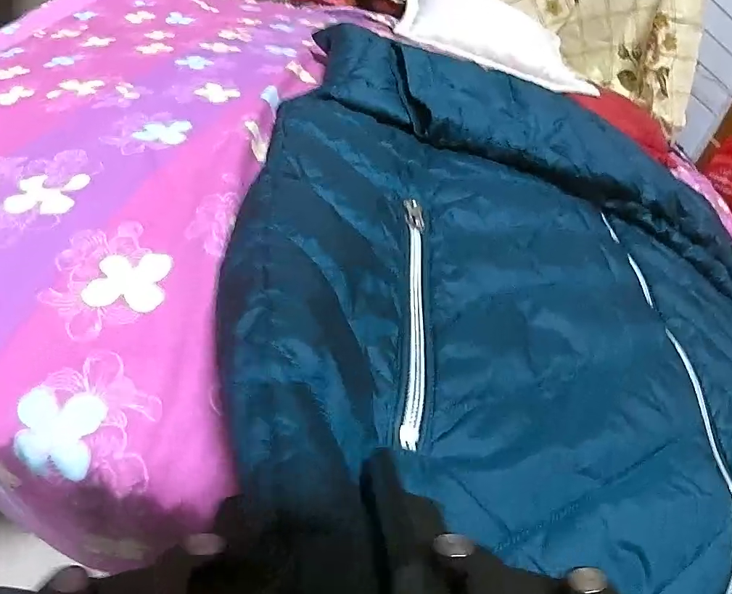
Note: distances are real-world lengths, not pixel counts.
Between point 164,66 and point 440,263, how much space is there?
33.3 centimetres

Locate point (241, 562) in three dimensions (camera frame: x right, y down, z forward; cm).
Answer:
(-2.3, 4.9, 7.1)

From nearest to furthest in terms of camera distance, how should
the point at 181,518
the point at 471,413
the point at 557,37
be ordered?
the point at 181,518
the point at 471,413
the point at 557,37

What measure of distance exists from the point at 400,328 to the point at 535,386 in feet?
0.197

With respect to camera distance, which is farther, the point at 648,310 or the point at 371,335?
the point at 648,310

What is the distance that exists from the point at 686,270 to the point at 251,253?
365 millimetres

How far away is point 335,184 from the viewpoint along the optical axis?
215 mm

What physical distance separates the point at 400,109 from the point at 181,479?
28.2 cm

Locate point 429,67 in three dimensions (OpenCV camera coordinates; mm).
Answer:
(57, -199, 349)

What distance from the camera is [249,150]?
0.256 meters

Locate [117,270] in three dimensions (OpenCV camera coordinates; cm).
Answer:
(-10.5, -1.4, 16.9)

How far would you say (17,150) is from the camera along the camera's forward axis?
0.695ft

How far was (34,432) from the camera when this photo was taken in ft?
0.372

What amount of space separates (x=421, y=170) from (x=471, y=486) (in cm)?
19.7

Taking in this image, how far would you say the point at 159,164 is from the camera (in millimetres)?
232

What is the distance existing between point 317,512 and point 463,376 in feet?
0.290

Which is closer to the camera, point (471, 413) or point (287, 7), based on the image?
point (471, 413)

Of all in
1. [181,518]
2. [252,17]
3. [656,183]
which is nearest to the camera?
[181,518]

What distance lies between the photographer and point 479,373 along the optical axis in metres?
0.165

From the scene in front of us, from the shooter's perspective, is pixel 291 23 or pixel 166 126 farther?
pixel 291 23

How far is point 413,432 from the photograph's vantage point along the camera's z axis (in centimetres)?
13.6

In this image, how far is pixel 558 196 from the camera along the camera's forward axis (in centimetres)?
31.6

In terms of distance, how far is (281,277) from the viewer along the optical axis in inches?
5.95
